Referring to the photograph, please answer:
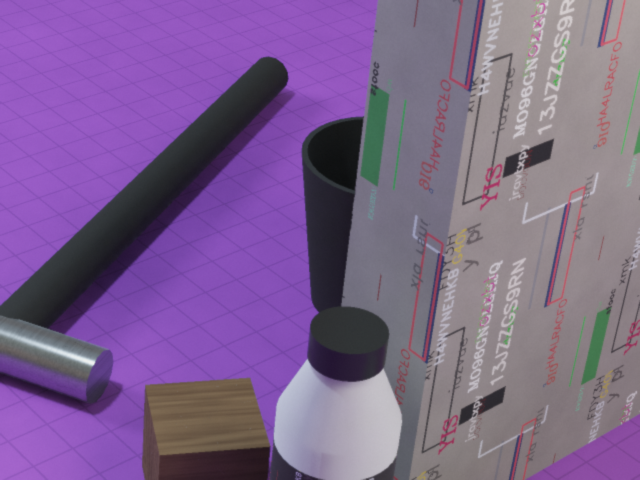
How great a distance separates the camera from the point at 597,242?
676 millimetres

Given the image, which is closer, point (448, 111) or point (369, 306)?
point (448, 111)

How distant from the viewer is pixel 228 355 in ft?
2.607

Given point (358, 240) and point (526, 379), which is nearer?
point (358, 240)

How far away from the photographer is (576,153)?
2.071 ft

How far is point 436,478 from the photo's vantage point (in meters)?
0.679

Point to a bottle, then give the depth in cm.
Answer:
(339, 404), 59.5 cm

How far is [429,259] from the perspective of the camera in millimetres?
611

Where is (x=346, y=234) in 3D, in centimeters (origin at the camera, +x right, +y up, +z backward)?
(1.3, 0.3, -78.3)

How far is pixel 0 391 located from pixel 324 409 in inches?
8.70

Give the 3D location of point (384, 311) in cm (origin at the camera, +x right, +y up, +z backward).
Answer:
(2.6, -2.9, -64.2)

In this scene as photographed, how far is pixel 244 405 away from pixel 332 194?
0.432ft

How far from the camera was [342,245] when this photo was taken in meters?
0.789

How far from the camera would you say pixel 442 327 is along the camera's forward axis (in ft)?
2.053

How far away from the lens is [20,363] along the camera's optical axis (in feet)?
2.454

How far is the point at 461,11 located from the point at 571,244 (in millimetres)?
145

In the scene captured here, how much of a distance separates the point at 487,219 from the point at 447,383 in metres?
0.077

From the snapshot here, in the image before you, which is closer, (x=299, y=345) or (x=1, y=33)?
(x=299, y=345)
